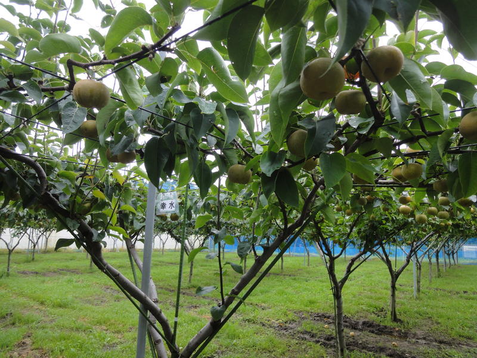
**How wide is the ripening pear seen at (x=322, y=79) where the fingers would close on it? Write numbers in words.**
Ninety-three millimetres

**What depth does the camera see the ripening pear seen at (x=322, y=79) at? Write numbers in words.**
Eight hundred twenty-five millimetres

